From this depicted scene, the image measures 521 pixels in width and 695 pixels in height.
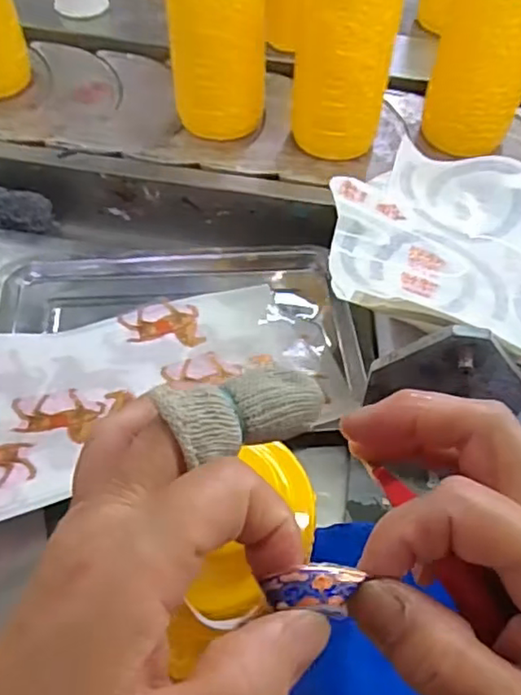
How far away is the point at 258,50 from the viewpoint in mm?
607

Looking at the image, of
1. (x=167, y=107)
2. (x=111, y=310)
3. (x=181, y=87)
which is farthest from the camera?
(x=167, y=107)

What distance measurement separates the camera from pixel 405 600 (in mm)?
164

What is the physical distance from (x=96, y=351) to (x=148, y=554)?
14.83 inches

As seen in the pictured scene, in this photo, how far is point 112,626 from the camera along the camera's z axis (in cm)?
13.9

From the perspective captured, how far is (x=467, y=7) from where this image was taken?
582mm

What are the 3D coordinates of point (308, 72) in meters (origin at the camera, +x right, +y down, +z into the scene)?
(0.045, -0.243, 0.600)

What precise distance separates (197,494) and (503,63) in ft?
1.867

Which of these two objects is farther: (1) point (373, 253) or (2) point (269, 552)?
(1) point (373, 253)

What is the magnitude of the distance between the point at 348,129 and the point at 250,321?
0.743 ft

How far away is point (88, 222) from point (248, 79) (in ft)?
0.666

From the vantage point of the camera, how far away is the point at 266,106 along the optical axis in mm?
694

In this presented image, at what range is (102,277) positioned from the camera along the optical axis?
0.554m

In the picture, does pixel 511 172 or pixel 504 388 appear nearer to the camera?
pixel 504 388

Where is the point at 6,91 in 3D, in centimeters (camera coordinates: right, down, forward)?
(-25.7, -25.4, 68.7)

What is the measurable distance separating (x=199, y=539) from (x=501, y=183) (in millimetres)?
510

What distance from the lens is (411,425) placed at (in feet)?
0.642

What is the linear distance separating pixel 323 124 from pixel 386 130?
0.312ft

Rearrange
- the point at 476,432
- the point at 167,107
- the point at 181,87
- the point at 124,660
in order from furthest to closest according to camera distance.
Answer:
the point at 167,107 > the point at 181,87 > the point at 476,432 > the point at 124,660

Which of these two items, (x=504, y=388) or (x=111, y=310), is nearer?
(x=504, y=388)

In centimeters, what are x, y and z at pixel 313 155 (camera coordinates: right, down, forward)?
(5.5, -18.7, 65.0)

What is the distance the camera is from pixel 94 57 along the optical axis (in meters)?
0.741

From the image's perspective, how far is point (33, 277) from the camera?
1.780 ft
